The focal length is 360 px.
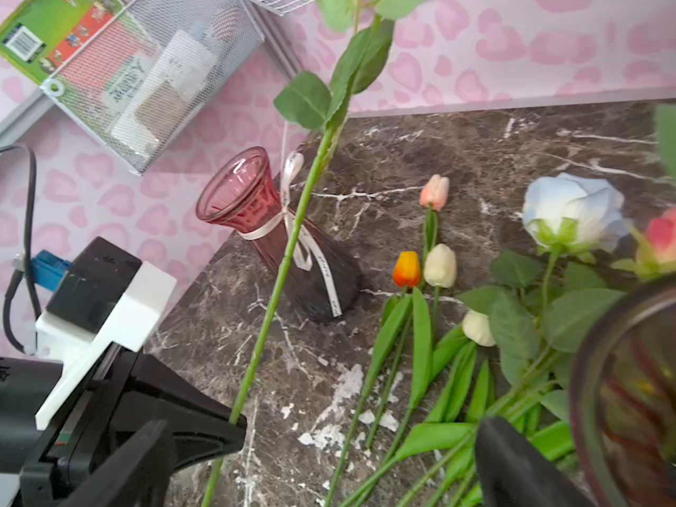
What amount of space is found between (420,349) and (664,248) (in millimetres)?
211

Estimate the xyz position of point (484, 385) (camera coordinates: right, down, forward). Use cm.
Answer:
(13.3, 11.2, 33.9)

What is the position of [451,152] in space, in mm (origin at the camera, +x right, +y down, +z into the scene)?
(171, -144, 548)

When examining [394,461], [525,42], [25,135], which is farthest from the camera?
[25,135]

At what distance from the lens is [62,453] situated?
0.164 meters

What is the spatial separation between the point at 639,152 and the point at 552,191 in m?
0.153

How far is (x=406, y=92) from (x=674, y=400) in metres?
0.645

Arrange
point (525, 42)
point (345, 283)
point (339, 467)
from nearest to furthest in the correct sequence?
point (339, 467) < point (345, 283) < point (525, 42)

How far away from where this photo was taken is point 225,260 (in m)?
0.730

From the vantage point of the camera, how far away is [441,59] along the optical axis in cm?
58.6

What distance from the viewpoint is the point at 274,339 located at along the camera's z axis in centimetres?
52.6

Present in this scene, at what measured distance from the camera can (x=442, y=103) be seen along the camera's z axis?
65.8 cm

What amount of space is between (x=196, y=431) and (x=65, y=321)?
9.6 cm

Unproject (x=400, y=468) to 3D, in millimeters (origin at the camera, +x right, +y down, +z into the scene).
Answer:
(58, 187, 346)

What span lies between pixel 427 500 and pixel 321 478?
11.2 cm

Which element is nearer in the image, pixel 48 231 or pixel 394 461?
pixel 394 461

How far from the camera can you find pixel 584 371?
123 mm

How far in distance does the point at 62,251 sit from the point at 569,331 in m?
0.777

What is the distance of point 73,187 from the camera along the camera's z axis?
621 millimetres

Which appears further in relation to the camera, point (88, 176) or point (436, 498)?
point (88, 176)

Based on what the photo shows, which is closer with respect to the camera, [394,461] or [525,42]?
[394,461]

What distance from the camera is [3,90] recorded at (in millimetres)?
529

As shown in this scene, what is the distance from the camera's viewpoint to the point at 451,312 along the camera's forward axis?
1.337 feet
